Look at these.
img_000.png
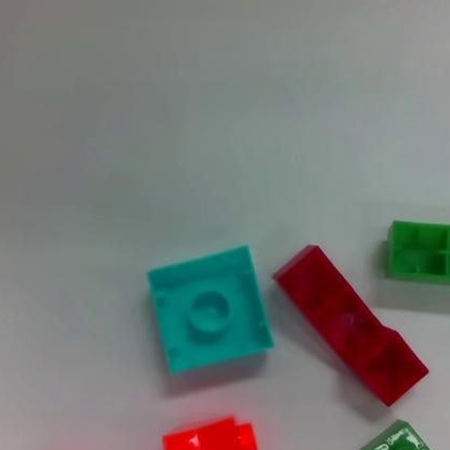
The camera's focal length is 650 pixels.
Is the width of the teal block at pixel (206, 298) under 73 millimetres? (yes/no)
Yes.

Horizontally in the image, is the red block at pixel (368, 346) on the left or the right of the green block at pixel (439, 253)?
left

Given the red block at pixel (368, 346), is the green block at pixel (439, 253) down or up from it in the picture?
up

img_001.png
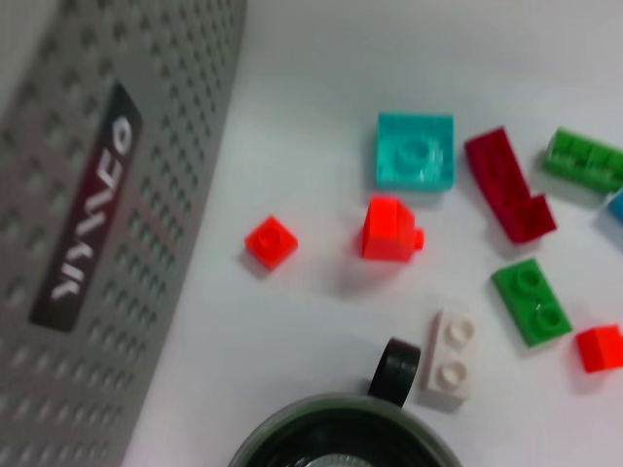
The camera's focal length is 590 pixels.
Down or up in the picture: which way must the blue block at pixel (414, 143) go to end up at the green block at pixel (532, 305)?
down

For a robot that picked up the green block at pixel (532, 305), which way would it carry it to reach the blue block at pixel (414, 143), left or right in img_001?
left

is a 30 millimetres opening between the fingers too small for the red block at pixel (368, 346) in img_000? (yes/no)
No.

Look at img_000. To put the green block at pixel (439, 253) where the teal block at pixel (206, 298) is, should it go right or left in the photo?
left

